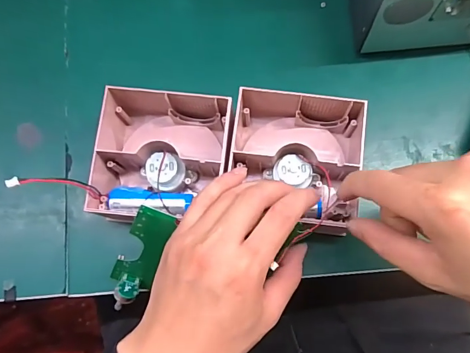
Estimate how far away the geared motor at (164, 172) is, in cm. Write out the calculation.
Endpoints: (140, 172), (187, 172)
Actual span: about 3.7 cm
Span in the image = 187 - 140 = 47 px
Focal length: about 390 px
Depth = focal length * actual span / span in the image = 390 * 3.7 / 47 = 30.7 cm
